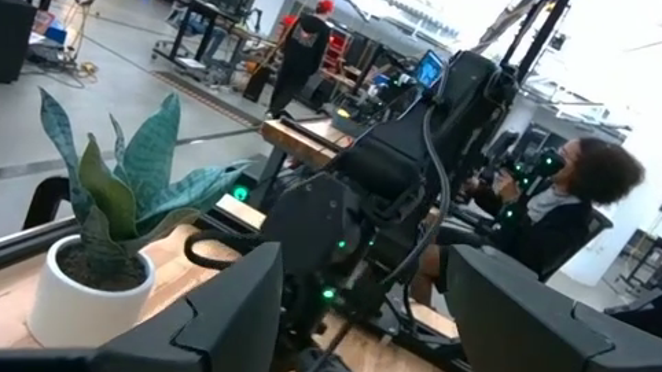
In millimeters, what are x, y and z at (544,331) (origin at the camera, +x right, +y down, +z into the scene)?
(32, 22, 66)

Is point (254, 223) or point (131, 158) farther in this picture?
point (254, 223)

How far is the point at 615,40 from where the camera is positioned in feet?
13.21

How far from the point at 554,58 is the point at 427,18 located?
130.1cm

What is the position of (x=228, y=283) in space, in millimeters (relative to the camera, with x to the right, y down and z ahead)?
(-19, 18, 81)

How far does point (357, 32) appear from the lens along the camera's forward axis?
4.56m

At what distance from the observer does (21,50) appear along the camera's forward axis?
2.91m

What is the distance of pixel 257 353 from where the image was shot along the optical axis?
80 mm

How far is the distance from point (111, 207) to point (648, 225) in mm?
5012

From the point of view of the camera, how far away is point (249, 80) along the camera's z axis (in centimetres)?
507.3

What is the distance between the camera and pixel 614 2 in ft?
12.77

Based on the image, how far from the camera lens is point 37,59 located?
11.663 ft

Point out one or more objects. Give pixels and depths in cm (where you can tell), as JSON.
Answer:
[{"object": "person", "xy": [577, 199]}, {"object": "potted plant", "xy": [110, 213], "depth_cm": 37.0}]

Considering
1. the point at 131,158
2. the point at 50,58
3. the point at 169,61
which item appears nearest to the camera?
the point at 131,158

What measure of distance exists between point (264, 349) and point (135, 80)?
5.00 m

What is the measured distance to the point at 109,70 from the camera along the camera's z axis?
14.519 ft

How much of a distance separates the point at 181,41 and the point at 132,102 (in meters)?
1.56

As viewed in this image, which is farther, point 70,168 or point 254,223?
point 254,223
